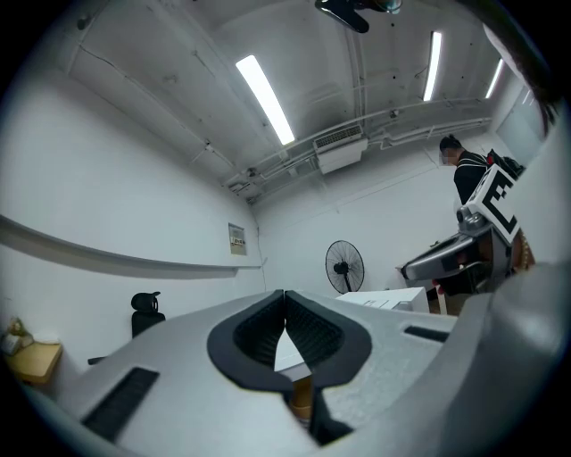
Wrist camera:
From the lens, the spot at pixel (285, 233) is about 2955 mm away.
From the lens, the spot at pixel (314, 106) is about 1828 mm away.
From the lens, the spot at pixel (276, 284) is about 2695 mm away.
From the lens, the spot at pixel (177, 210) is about 1436 mm away.
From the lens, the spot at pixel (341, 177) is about 2824 mm away.
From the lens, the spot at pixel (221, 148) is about 2055 mm away.
